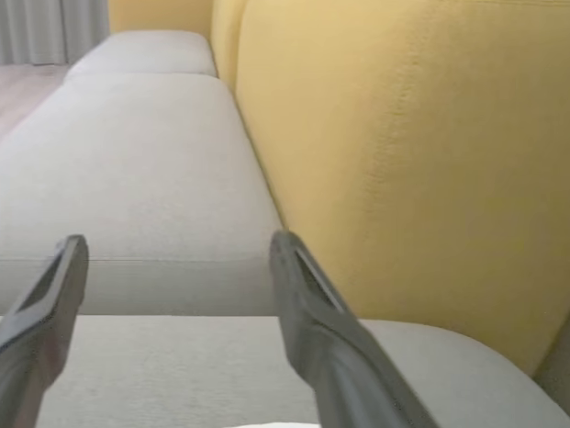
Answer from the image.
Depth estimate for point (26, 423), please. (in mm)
Approximately 66 mm.

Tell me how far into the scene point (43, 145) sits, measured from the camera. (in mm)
The depth is 793 mm.

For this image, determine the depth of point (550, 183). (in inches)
It's roughly 20.7 in from the lens.

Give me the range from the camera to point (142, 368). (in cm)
Looks like 36.0 cm.

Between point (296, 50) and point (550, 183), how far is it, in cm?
My estimate is 41.9 cm.

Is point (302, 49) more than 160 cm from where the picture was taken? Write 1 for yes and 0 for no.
0

